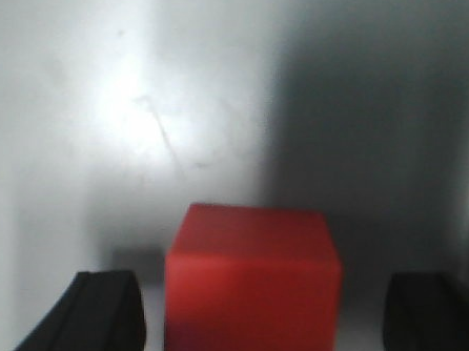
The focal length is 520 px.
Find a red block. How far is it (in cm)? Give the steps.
Pixel: (253, 274)
Opposite edges: (166, 305), (335, 317)
Size in the image = sqrt((335 - 166)^2 + (317 - 305)^2) = 169 px
True size: about 3.3 cm
Depth = focal length * true size / size in the image = 520 * 3.3 / 169 = 10.2 cm
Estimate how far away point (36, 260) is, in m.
0.147
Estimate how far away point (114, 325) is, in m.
0.101
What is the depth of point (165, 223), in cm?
14.3
